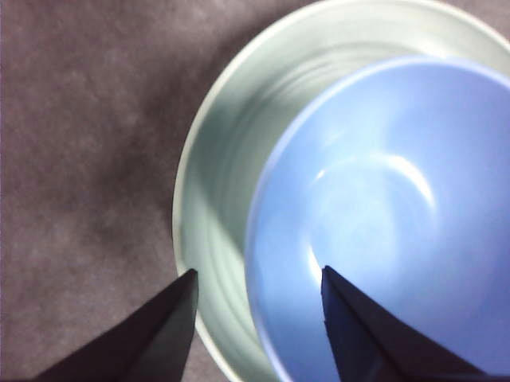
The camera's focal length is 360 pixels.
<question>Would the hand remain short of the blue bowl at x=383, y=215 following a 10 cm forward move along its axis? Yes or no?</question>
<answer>No.</answer>
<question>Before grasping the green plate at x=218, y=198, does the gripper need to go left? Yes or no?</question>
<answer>Yes.</answer>
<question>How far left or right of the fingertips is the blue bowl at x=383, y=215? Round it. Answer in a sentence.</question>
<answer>The TCP must translate sideways to align with the blue bowl at x=383, y=215, by 0.06 m right.</answer>
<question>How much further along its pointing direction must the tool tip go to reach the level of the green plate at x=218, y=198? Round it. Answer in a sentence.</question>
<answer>The forward distance from the fingertips along the gripper's pointing direction to the green plate at x=218, y=198 is 0.04 m.</answer>
